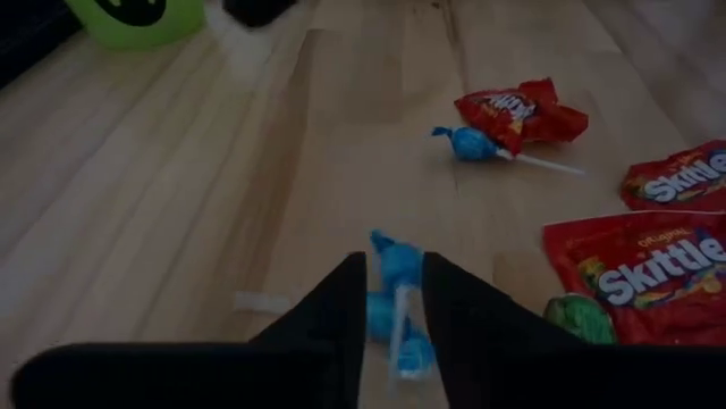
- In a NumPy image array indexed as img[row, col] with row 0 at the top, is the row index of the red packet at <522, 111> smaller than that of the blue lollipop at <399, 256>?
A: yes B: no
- A
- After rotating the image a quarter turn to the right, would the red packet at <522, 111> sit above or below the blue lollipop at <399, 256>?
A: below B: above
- A
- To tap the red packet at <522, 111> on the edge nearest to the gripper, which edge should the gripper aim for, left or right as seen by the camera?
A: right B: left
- B
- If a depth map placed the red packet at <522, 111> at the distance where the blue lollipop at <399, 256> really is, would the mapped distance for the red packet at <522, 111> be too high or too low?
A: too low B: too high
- A
